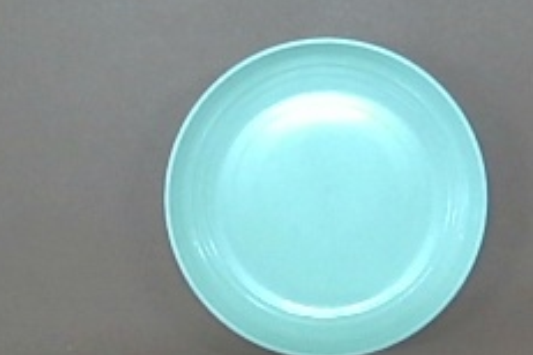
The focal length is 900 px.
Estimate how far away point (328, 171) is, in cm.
56.3
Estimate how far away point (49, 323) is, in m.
0.581
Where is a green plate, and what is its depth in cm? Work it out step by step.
Pixel: (328, 199)
Edge pixels: (167, 199), (485, 199)
Size in the image = 485 − 167 = 318 px
Actual size ≈ 19.5 cm
Depth = focal length × actual size / size in the image = 900 × 19.5 / 318 = 55.2 cm
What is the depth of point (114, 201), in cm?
57.2
